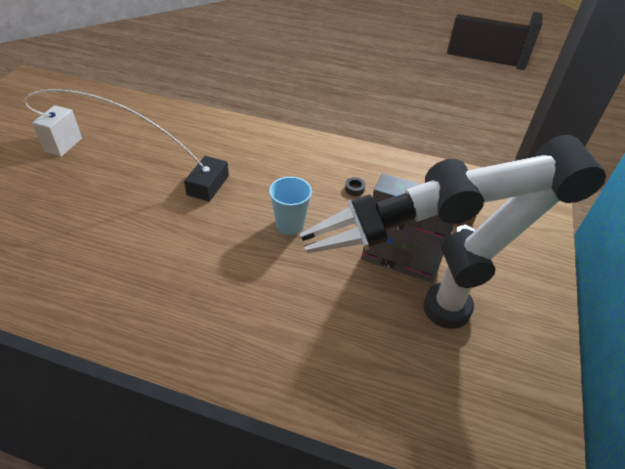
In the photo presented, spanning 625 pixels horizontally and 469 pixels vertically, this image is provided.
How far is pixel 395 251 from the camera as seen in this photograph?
104.4 cm

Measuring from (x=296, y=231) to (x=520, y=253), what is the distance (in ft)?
1.657

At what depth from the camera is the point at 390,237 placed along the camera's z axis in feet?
3.360

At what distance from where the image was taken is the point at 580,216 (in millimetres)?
2201

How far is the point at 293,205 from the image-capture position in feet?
3.475

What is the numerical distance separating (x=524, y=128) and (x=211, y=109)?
1.832 m

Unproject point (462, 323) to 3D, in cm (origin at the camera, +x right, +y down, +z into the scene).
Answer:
(29.0, 17.3, 98.2)

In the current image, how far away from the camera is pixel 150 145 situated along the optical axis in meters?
1.347

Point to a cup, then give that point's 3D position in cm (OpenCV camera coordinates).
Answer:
(290, 193), at (-5.0, -9.2, 114.4)

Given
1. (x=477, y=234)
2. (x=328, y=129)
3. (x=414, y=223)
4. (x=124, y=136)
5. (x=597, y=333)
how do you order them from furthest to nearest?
(x=328, y=129)
(x=124, y=136)
(x=597, y=333)
(x=414, y=223)
(x=477, y=234)

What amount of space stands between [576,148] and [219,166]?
77.5 cm

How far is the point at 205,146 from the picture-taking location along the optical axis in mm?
1354

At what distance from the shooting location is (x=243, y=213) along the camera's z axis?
118.4cm

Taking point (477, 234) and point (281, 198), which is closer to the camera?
point (477, 234)

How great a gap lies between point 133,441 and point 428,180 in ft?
2.288

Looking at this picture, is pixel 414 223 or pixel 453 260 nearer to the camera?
pixel 453 260

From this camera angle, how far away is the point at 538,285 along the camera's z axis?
107.6cm

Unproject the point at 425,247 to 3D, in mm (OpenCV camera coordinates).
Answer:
(223, 26, 1005)
